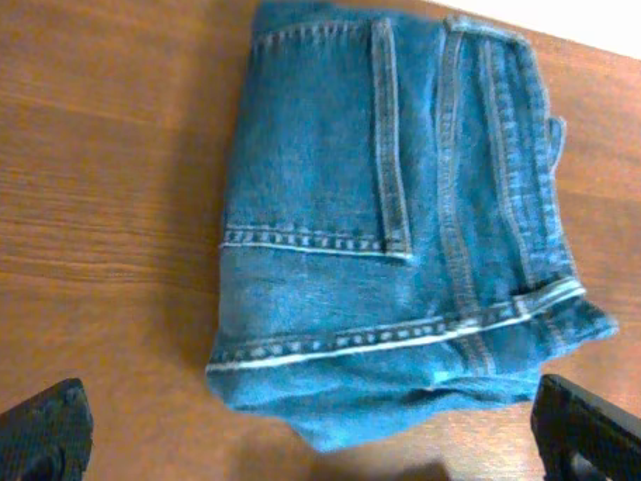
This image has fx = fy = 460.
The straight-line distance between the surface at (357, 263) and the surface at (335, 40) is 13.6 cm.
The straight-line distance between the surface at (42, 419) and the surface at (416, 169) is 22.7 cm.
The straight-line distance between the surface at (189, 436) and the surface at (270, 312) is 9.0 cm.
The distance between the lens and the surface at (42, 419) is 7.9 cm.
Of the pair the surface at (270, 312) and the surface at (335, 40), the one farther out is the surface at (335, 40).
